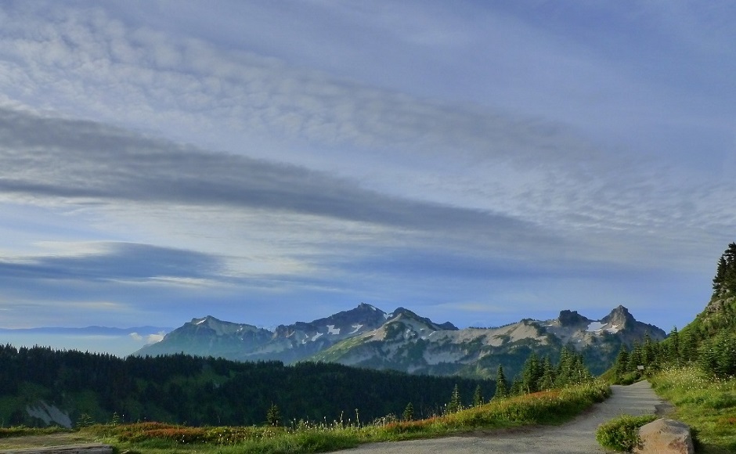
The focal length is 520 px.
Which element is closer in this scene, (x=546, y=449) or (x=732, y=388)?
(x=546, y=449)

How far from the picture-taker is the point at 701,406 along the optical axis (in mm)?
26750

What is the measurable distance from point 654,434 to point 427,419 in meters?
9.74

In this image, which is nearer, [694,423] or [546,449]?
[546,449]

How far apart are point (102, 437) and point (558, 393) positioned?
26042 millimetres

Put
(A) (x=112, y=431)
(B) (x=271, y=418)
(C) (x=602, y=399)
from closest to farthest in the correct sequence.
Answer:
(A) (x=112, y=431), (C) (x=602, y=399), (B) (x=271, y=418)

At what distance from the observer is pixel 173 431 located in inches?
1093

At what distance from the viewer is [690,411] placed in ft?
86.4

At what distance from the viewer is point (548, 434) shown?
20.9m

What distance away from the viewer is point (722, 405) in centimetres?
2569

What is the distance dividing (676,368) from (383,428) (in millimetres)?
58094

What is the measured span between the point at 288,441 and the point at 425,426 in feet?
19.4

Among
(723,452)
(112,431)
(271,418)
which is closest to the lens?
(723,452)

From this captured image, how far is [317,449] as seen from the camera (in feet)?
60.1

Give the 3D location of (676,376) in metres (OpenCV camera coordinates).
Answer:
(28.60, 13.88, 48.22)

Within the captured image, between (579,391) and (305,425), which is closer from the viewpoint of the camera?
(305,425)

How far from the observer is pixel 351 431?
21469mm

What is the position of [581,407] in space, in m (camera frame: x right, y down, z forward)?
(11.72, 9.91, 28.59)

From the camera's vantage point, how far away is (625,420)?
18156 millimetres

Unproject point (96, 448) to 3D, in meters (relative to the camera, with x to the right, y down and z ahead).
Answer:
(-10.73, 8.78, 20.59)

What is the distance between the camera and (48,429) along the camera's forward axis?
1242 inches

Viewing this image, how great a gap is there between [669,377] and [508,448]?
1591 inches

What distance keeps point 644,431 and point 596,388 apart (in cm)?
2130
